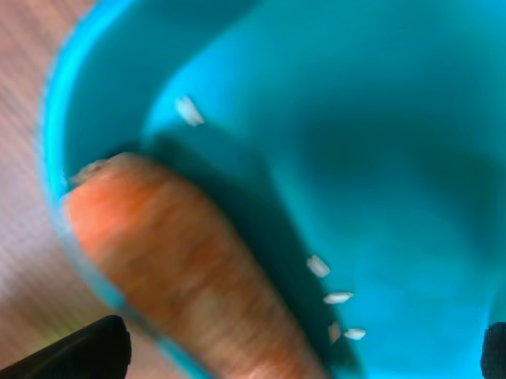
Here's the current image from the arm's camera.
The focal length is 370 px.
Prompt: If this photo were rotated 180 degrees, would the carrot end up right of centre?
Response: yes

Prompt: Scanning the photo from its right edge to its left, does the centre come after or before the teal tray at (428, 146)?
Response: after

